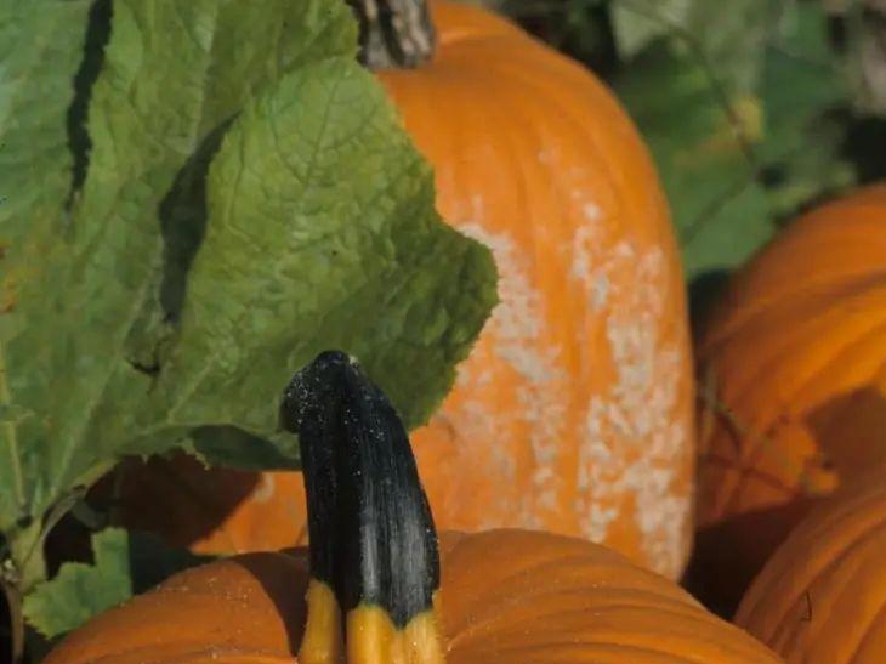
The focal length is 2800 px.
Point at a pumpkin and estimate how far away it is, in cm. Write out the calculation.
Position in the image: (545, 336)
Opposite edges: (447, 522), (605, 89)
Size in pixels = sqrt((605 - 447)^2 + (522 - 89)^2) = 461 px
Real size: about 20.8 cm
Depth = focal length * real size / size in pixels = 2800 * 20.8 / 461 = 126.3 cm
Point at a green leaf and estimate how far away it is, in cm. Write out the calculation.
Position in the image: (321, 260)
Opposite edges: (233, 460), (387, 102)
Size in pixels = sqrt((387 - 233)^2 + (460 - 102)^2) = 390 px
Real size: about 15.5 cm
Depth = focal length * real size / size in pixels = 2800 * 15.5 / 390 = 111.3 cm
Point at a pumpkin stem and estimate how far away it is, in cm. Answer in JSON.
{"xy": [363, 533], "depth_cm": 97.9}
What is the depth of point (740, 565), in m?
1.42
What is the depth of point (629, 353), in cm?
129.1
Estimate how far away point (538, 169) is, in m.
1.25
